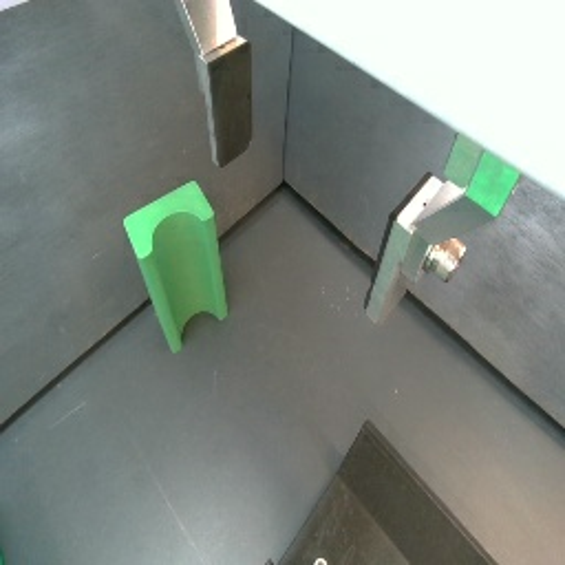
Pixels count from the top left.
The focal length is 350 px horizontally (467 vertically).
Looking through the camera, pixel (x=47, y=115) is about 28.5 centimetres away.
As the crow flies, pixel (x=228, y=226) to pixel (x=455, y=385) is 24.8 centimetres.
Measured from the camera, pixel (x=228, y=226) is 37.2 centimetres away.
